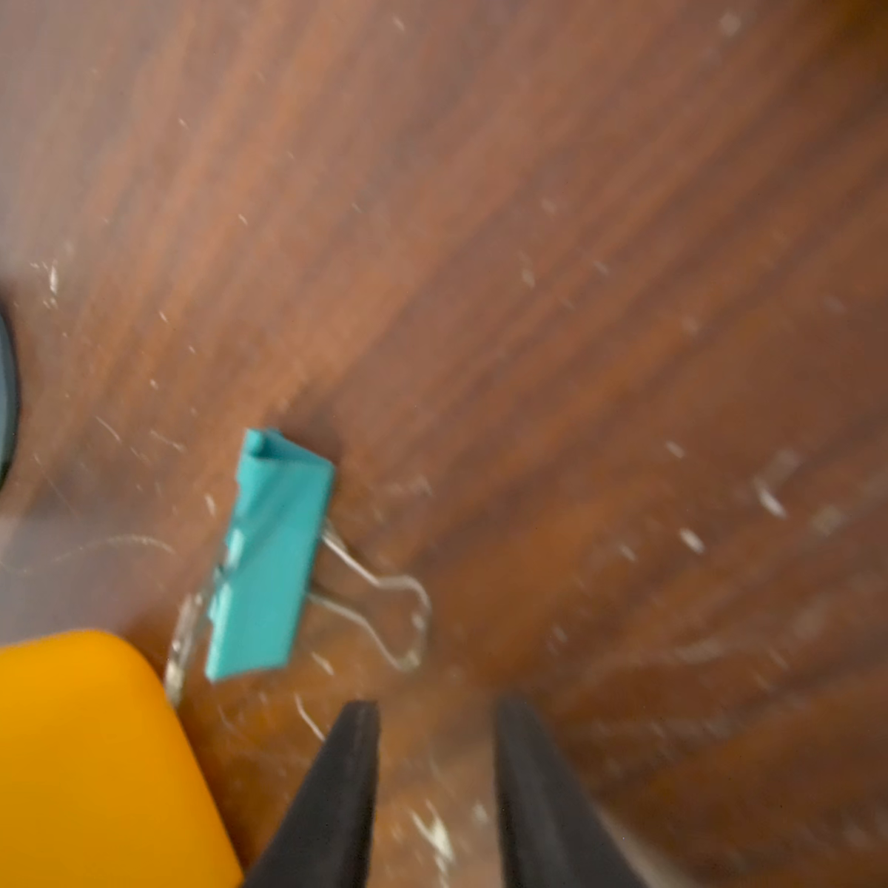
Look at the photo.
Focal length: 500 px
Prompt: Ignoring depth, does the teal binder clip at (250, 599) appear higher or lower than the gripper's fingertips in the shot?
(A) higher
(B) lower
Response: A

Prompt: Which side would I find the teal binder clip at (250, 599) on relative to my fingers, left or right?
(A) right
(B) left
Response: B

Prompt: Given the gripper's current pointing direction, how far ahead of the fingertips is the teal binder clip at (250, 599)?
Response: 0.03 m

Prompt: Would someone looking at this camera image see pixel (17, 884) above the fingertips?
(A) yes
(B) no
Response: B

